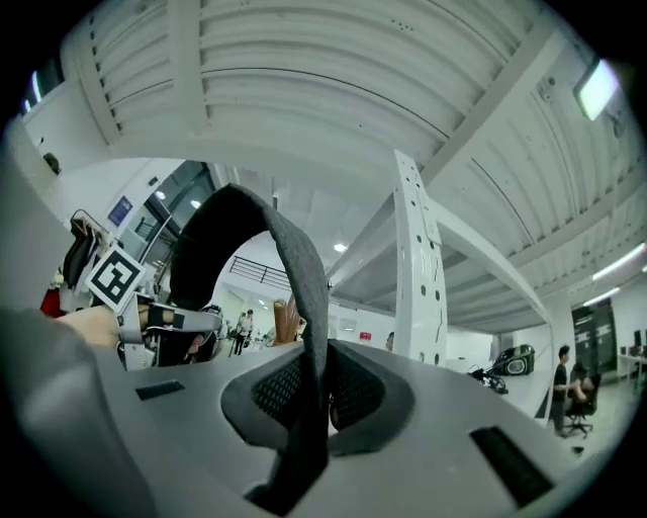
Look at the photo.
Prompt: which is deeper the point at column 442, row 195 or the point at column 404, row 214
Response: point at column 442, row 195

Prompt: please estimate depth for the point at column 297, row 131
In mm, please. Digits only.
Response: 897

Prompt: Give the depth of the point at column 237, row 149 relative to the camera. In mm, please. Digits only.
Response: 864

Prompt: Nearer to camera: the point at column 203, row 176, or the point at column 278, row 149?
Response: point at column 278, row 149

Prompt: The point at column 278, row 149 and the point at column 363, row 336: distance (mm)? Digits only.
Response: 1160

